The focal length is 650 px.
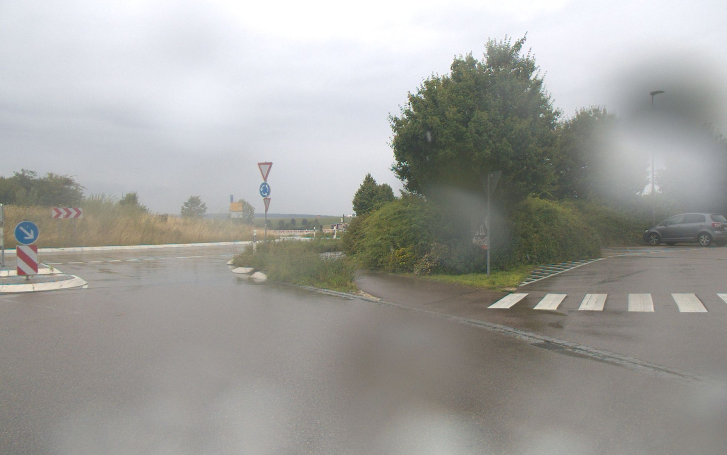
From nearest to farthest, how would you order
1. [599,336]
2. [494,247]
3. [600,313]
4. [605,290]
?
[599,336]
[600,313]
[605,290]
[494,247]

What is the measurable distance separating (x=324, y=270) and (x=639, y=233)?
22.9m

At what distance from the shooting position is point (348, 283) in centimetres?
1626

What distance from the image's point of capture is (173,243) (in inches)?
1490

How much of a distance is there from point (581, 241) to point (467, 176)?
5.88 meters

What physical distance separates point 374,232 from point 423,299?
34.4ft

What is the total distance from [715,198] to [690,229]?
9.10 metres

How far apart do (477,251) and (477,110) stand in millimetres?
3829

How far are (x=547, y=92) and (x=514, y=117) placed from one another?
1909 mm

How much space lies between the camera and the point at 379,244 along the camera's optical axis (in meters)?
22.8

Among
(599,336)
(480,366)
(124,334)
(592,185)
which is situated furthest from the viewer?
(592,185)

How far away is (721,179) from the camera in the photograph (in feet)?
123

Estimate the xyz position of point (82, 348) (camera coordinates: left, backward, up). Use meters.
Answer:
(3.69, -8.57, -1.52)

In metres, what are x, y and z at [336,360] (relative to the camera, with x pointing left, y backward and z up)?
(0.32, -7.56, -1.48)

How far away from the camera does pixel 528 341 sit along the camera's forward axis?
28.6 feet

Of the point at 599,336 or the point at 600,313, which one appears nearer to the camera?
the point at 599,336

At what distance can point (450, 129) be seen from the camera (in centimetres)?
1685

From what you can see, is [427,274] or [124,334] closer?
[124,334]

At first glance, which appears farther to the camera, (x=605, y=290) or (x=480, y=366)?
(x=605, y=290)

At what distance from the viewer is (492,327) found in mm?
9873

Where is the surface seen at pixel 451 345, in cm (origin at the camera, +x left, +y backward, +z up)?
(-115, -844, -146)

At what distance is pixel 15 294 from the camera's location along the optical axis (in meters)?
17.0

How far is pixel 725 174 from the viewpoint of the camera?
37.8m
